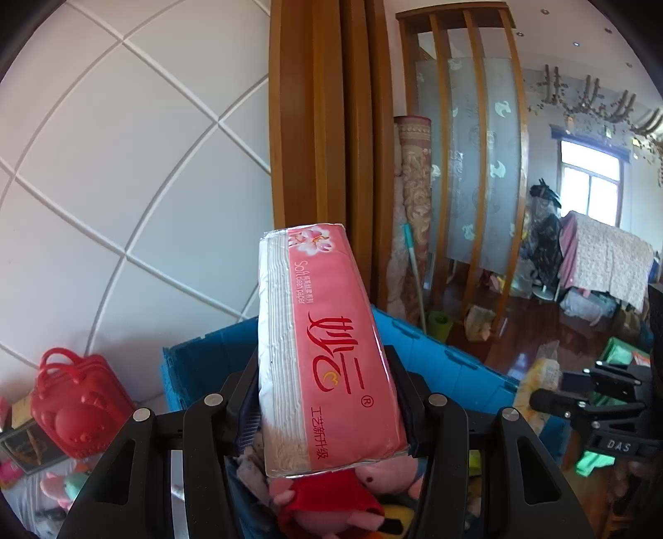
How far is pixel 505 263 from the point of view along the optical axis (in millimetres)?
1124

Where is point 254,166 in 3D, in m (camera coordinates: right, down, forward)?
(-0.218, -0.349, 0.685)

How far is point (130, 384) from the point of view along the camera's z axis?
556 mm

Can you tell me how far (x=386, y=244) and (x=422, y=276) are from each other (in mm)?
377

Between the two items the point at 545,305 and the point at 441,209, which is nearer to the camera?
the point at 441,209

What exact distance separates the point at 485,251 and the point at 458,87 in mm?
925

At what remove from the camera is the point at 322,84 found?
0.572 meters

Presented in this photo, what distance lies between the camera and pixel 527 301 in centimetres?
266.1

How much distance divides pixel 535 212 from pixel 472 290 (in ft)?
8.723

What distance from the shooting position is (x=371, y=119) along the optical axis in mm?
737

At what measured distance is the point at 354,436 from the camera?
66 mm

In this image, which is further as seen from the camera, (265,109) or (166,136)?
(265,109)

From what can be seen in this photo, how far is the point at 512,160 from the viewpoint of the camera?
2.981ft

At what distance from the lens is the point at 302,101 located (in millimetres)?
589

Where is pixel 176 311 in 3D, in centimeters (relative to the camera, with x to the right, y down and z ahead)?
(-43.2, 7.9, 63.8)

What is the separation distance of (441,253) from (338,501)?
138.6cm

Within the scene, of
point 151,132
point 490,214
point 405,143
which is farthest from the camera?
point 490,214

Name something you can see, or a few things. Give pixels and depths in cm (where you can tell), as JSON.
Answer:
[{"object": "pink tissue pack", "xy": [323, 353], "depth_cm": 8.6}, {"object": "red bear-shaped case", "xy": [78, 411]}]
